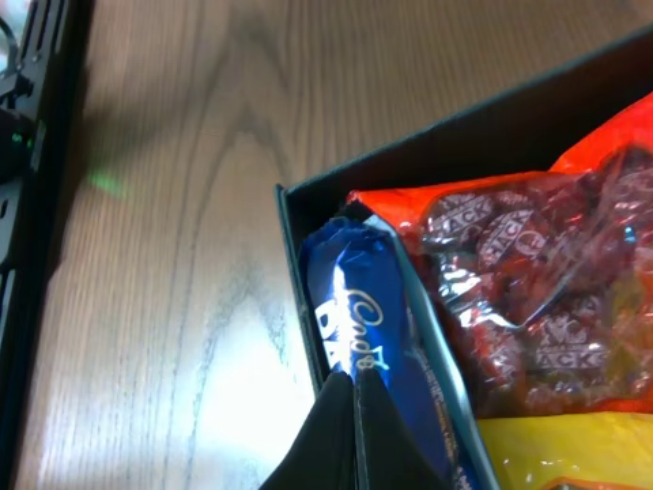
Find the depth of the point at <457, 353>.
12.6 centimetres
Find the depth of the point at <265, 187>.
26.4 centimetres
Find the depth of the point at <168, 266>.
27.6 centimetres
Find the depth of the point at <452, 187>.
14.4 centimetres
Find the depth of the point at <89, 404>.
26.5 centimetres
